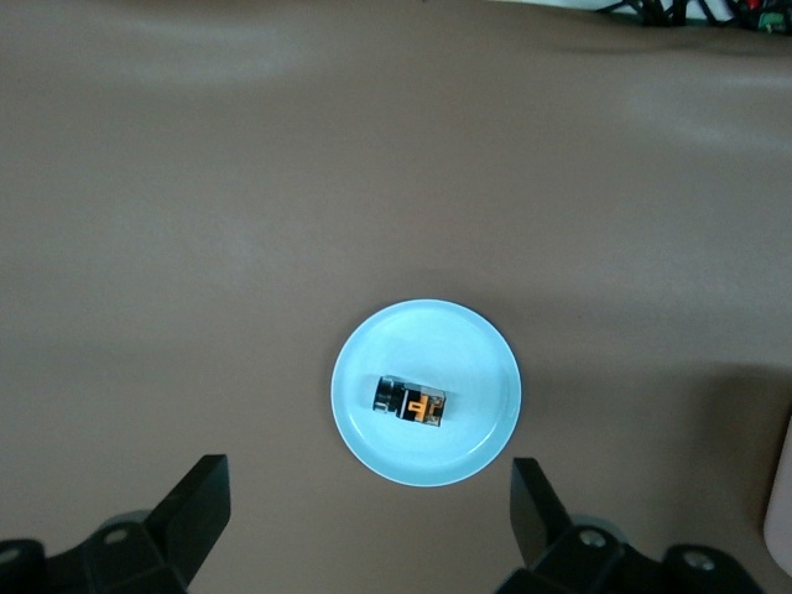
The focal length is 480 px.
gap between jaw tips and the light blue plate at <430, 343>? 321 millimeters.
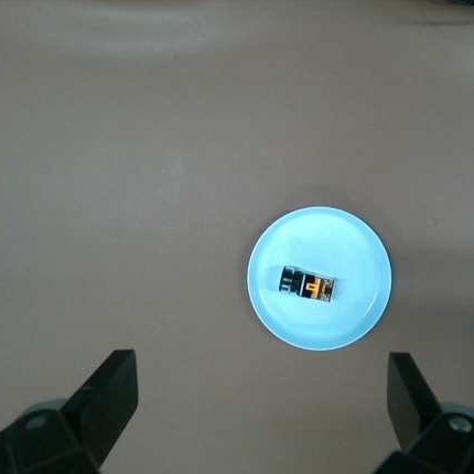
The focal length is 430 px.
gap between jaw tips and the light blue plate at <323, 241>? 409 millimeters.
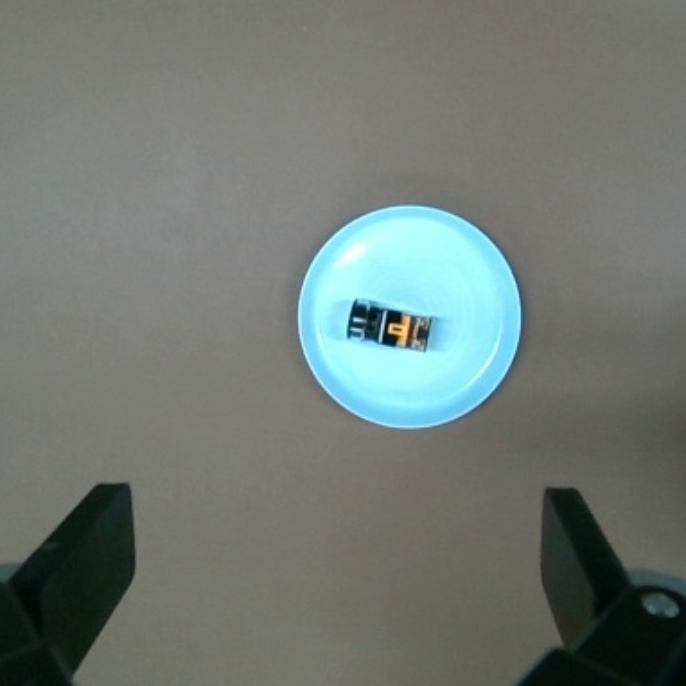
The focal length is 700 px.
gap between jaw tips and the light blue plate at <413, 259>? 439 millimeters.
